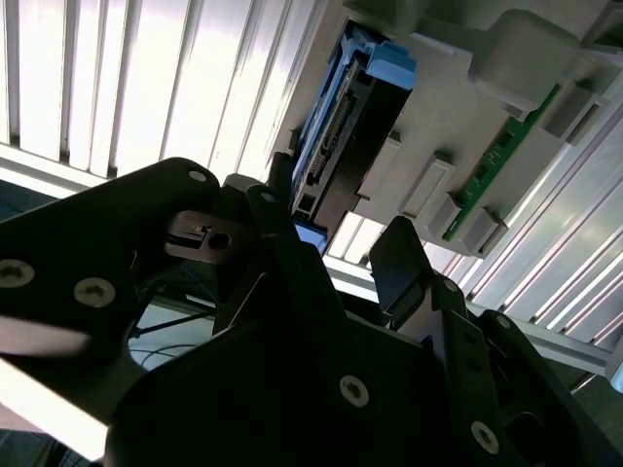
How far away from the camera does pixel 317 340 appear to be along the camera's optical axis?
0.231 ft

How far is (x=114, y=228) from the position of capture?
0.08 metres

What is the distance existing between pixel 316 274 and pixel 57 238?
0.170ft

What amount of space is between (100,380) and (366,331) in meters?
0.05

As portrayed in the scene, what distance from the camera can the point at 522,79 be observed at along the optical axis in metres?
0.14

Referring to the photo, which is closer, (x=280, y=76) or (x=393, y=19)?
(x=393, y=19)

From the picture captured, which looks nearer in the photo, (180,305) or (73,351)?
(73,351)

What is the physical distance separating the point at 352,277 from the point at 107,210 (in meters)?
0.32

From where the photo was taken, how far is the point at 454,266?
370 millimetres

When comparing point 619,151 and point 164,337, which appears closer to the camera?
point 619,151

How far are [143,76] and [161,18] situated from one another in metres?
0.04

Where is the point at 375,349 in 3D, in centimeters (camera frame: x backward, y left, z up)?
(-8.3, -1.4, -2.6)

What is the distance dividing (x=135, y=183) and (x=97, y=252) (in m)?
0.03

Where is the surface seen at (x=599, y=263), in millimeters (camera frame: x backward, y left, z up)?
(-362, -274, -30)

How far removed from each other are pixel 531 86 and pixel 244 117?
21.0cm

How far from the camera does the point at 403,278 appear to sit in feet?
0.43

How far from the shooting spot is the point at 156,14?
26.4 centimetres

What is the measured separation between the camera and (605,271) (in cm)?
36.8

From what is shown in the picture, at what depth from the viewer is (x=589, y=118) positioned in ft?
0.86

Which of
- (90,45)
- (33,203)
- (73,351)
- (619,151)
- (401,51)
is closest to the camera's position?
(73,351)

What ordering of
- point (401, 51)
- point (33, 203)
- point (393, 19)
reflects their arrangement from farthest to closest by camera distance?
1. point (33, 203)
2. point (393, 19)
3. point (401, 51)

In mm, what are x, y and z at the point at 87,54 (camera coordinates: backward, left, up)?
(-280, 164, 130)

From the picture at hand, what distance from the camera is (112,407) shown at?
60 millimetres
